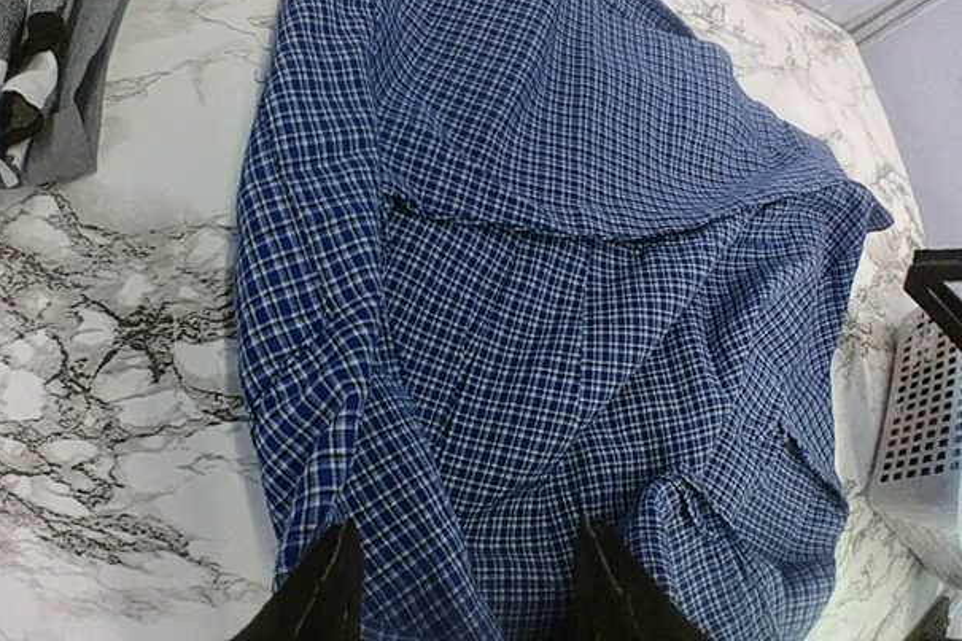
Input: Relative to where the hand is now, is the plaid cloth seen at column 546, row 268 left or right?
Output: Right.
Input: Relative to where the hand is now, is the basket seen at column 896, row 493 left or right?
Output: Right.
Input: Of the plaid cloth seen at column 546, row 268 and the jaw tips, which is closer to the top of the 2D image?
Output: The plaid cloth seen at column 546, row 268.
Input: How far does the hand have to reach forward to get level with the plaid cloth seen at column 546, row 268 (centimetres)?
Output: Roughly 17.0 cm.
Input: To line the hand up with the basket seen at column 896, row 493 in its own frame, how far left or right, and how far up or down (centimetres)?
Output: 32.3 cm to the right; 18.5 cm down.
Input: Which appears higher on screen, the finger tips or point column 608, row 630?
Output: The finger tips.
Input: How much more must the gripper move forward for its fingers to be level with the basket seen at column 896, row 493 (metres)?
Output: Roughly 0.130 m.
